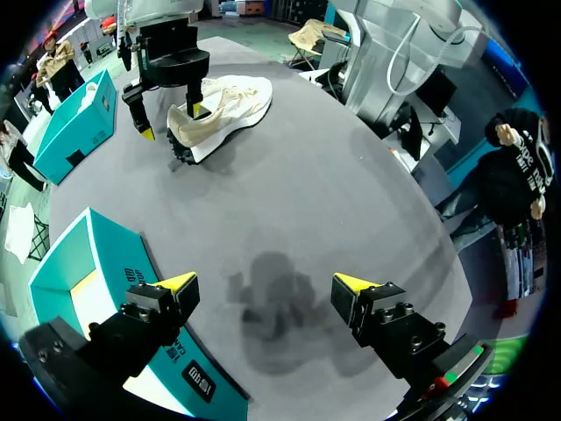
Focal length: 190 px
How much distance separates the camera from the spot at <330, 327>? 255 millimeters.
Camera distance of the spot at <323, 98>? 460 millimeters.
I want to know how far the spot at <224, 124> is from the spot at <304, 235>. 257 millimeters.
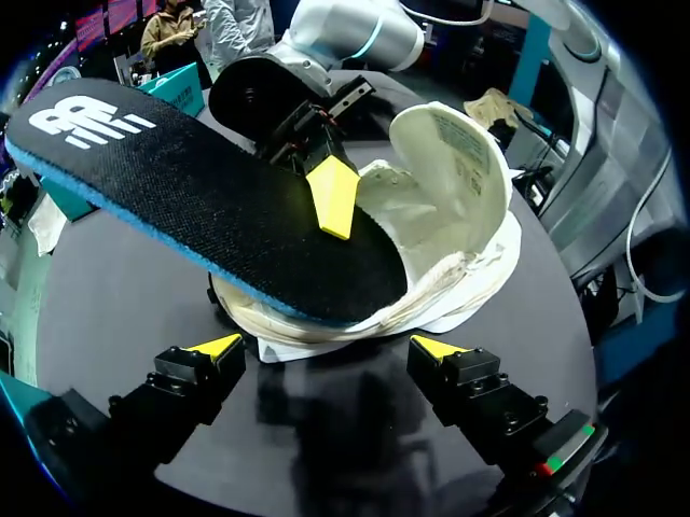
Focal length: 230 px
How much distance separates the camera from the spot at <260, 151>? 170 millimeters.
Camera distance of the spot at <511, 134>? 1354 millimeters.
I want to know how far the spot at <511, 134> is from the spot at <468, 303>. 2200 millimeters.
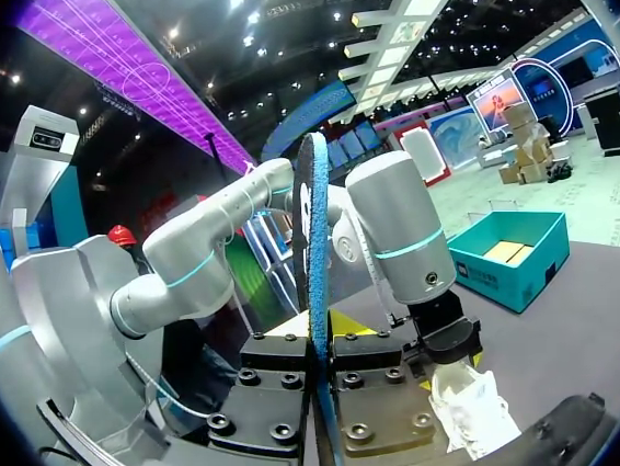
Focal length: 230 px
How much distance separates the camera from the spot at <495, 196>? 3212 millimeters.
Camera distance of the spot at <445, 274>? 243 millimeters.
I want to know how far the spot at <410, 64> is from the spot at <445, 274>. 9059 millimeters.
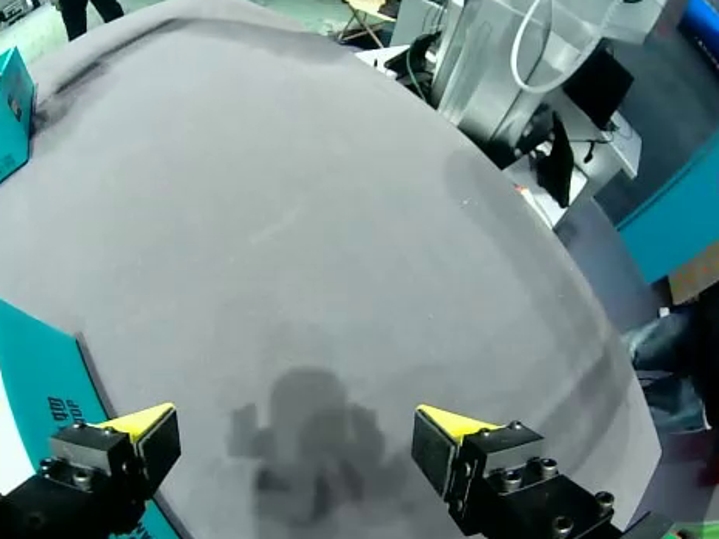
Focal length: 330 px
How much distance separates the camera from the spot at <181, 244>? 308 millimeters.
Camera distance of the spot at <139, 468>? 64 millimeters.
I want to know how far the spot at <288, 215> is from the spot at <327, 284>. 91 millimeters.
